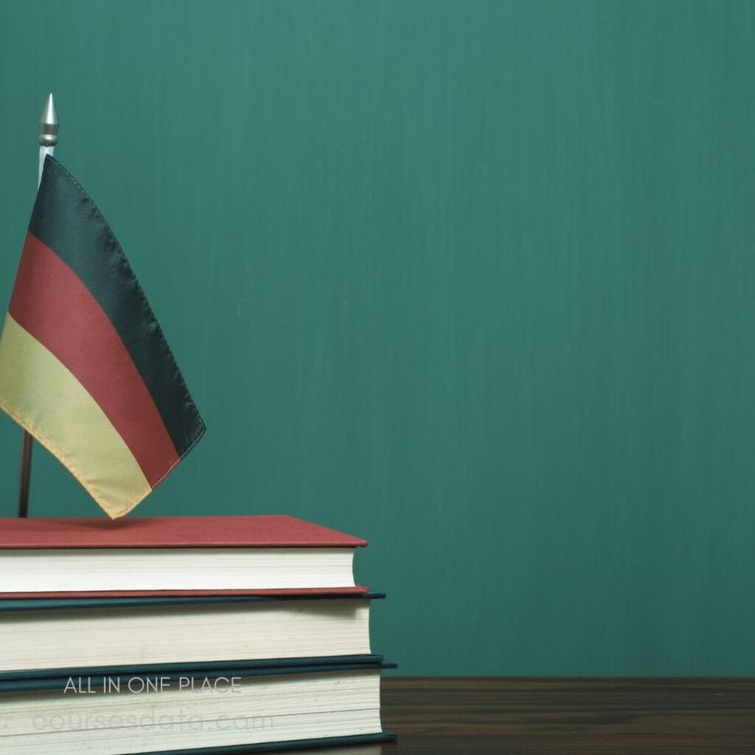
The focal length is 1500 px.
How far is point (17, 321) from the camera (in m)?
0.612
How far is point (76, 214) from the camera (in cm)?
61.4
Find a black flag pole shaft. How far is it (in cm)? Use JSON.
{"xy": [45, 149], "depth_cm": 65.2}
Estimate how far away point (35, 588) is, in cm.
52.9
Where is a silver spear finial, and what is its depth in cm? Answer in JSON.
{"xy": [49, 124], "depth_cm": 65.4}
